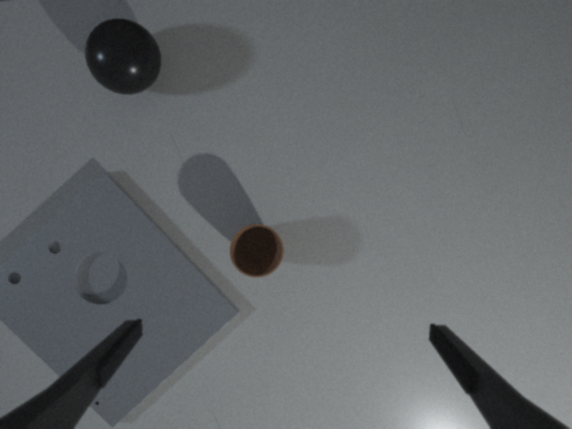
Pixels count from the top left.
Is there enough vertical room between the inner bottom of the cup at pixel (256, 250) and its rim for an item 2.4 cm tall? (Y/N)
Y
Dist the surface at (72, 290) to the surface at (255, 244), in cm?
18.9
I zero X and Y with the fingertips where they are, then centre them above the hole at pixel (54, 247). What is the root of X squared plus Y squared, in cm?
21.0
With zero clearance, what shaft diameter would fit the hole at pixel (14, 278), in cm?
1.2
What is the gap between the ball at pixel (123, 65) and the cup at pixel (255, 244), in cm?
15.9
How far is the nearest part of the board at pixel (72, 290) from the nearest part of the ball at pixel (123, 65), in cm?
7.8
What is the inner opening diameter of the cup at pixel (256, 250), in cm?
4.7
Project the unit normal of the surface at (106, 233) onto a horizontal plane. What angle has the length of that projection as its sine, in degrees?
0
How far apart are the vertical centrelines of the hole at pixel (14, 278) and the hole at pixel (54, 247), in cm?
5.0
